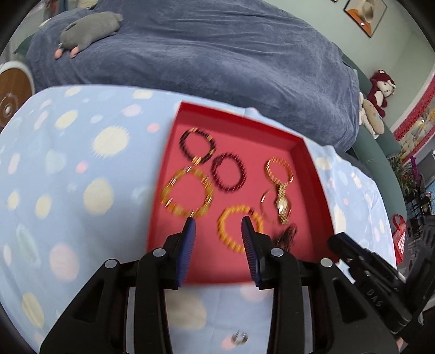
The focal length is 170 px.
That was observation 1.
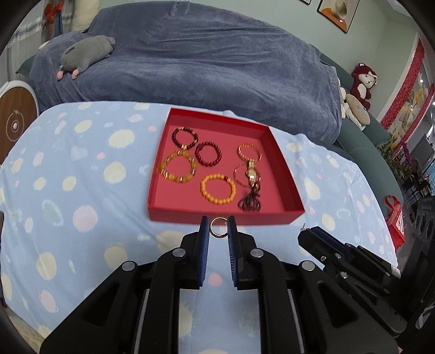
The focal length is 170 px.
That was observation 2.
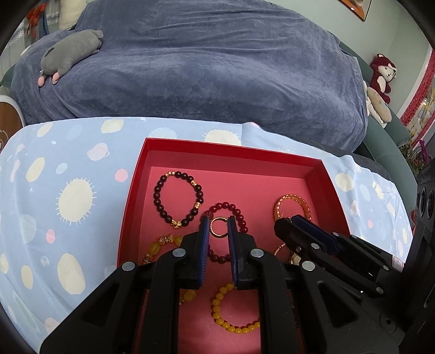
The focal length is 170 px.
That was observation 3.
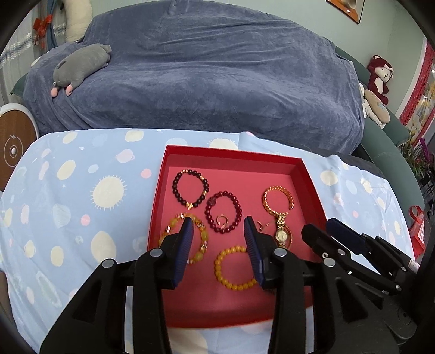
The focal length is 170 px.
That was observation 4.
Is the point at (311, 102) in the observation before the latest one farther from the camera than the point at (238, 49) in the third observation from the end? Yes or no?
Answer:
no
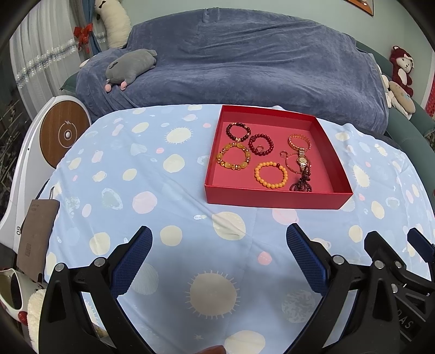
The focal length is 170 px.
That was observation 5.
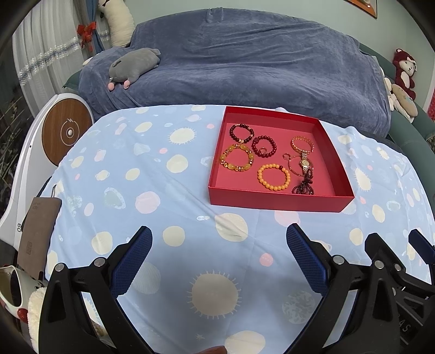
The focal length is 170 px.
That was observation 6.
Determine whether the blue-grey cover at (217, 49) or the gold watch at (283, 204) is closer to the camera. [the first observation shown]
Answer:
the gold watch
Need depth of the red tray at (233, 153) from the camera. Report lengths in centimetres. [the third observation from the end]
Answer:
around 26.8 centimeters
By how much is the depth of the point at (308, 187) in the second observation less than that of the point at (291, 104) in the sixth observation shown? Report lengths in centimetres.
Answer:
43.1 centimeters
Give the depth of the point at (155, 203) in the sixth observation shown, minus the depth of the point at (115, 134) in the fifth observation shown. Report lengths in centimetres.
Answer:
-13.7 centimeters
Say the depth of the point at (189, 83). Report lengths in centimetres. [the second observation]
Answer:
around 74.8 centimeters
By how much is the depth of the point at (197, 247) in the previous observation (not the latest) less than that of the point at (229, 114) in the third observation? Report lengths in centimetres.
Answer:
45.8 centimeters
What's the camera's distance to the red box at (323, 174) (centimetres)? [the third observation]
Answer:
around 20.7 centimeters
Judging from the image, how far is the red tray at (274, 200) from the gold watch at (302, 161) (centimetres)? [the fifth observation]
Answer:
around 13.5 centimeters
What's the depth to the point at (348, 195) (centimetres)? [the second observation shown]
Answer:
around 39.7 centimeters
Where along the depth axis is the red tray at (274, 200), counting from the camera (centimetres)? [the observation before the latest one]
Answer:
around 23.8 centimeters
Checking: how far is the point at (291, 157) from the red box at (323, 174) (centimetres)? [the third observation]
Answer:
around 5.9 centimeters
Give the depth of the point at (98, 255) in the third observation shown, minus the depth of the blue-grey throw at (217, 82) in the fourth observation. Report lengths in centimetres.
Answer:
-55.2 centimeters
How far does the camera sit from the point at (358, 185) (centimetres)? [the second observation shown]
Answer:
around 46.0 centimeters
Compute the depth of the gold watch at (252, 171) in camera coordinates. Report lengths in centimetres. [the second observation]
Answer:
around 33.5 centimeters
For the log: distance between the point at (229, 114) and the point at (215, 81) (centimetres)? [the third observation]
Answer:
around 15.7 centimeters
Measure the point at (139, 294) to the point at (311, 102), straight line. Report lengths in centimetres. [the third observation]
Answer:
around 89.5 centimeters
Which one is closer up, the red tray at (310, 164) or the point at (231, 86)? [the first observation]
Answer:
the red tray at (310, 164)
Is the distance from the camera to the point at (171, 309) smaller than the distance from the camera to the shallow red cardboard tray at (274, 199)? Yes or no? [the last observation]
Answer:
yes
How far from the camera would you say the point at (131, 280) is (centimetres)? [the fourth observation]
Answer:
around 6.2 centimeters
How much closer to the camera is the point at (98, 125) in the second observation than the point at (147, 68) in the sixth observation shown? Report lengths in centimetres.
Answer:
61.9 centimeters
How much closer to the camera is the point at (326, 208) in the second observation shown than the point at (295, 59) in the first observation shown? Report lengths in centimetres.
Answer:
51.3 centimeters
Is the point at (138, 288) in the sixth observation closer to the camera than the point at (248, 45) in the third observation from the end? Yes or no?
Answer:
yes
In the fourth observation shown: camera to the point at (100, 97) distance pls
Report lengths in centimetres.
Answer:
around 58.5 centimeters
